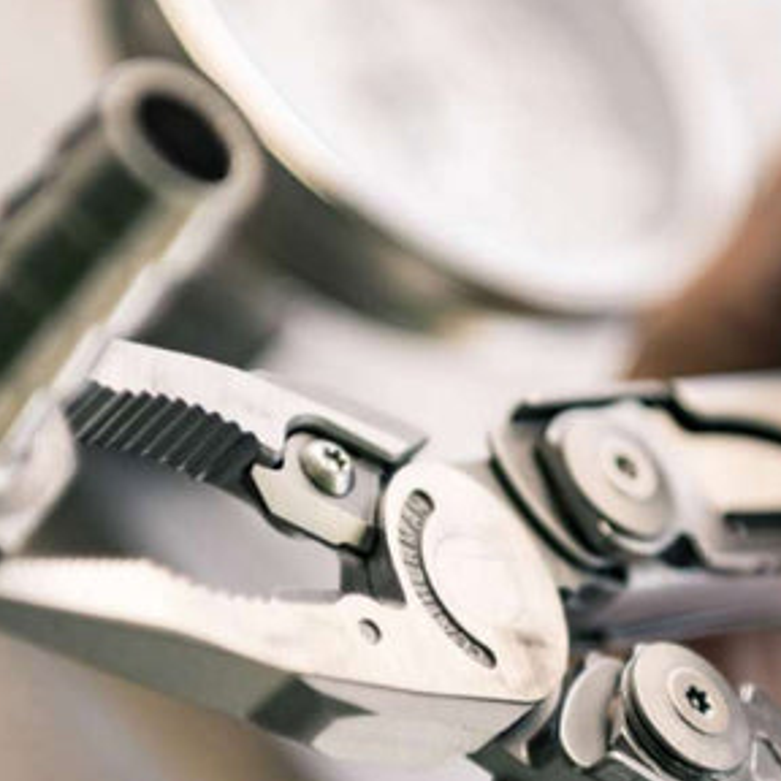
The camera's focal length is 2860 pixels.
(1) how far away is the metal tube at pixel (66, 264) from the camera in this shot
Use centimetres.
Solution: Its depth is about 18.8 centimetres.
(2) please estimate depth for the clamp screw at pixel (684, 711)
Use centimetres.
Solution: Approximately 24.3 centimetres.
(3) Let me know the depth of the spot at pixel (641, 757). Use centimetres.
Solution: 24.0 centimetres from the camera.
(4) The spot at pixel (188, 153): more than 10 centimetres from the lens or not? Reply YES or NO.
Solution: YES
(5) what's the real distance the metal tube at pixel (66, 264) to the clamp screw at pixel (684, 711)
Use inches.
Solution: Estimated: 3.1 inches.
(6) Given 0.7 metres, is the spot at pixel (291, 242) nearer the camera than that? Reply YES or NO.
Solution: YES
